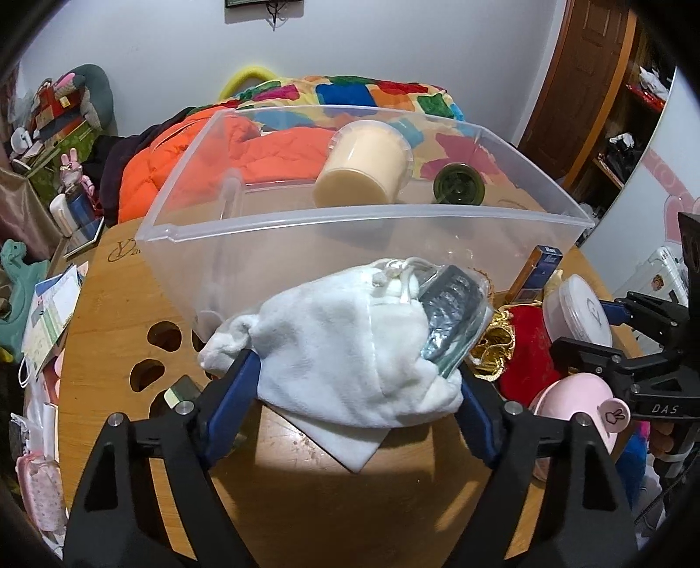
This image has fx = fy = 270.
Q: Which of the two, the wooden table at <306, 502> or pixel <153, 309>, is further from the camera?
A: Seen from the camera, of the wooden table at <306, 502> and pixel <153, 309> the further one is pixel <153, 309>.
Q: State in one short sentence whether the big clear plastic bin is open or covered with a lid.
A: The big clear plastic bin is open.
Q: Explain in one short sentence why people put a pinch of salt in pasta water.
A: Salt seasons the pasta as it cooks, giving it more flavour.
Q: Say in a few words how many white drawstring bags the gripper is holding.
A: One white bag.
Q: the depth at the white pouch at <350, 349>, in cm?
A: Looking through the camera, the white pouch at <350, 349> is about 9 cm away.
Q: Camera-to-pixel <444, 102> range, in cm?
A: The range from the camera to pixel <444, 102> is 60 cm.
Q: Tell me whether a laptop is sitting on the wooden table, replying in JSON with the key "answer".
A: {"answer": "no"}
